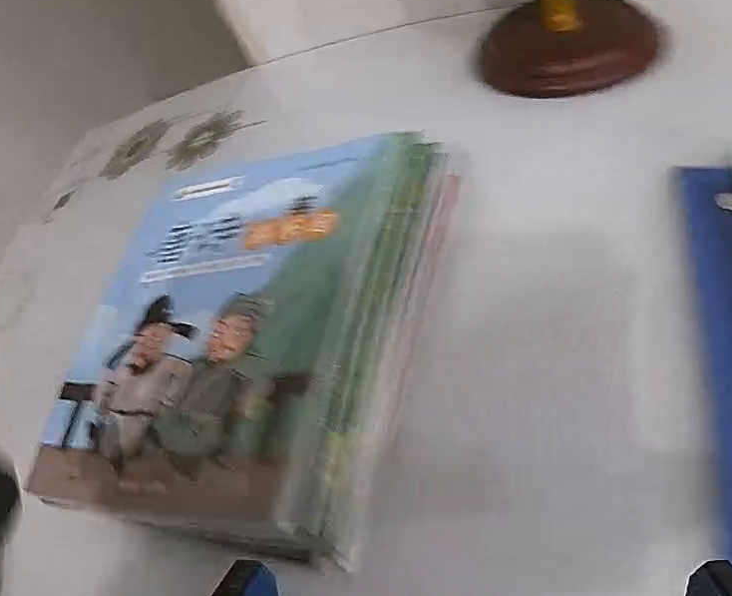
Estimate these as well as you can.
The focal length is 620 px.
The surface at (x=652, y=353) — depth in millimetres? No need to be exact.
Answer: ~231mm
Where along the depth axis is the surface at (x=644, y=158), counting from the camera in millimetres? No need to be exact.
Answer: ~306mm
At what distance from the camera does the surface at (x=719, y=219) appear in millimetres? No need to be exact.
Answer: ~255mm
Report the depth value at the surface at (x=149, y=118). In millimetres, please. No need to be exact.
Answer: ~647mm
